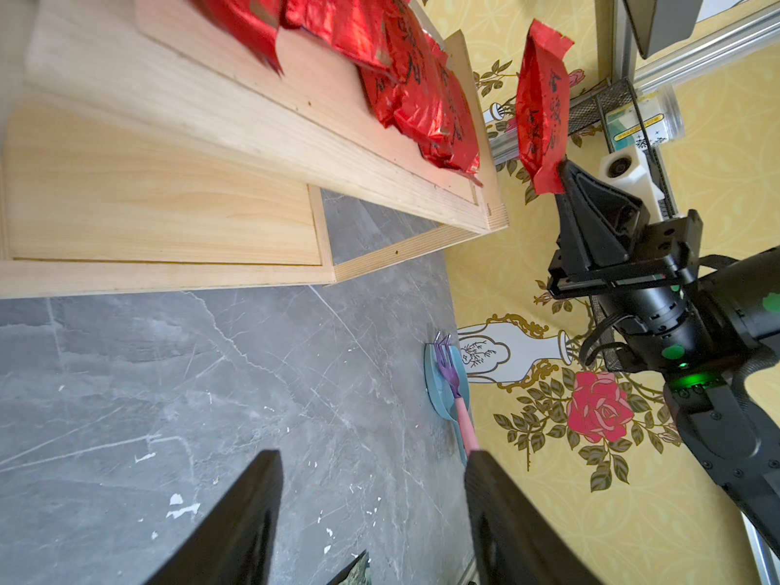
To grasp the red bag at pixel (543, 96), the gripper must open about 1.5 inches.
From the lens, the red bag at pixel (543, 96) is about 8.5 inches away.
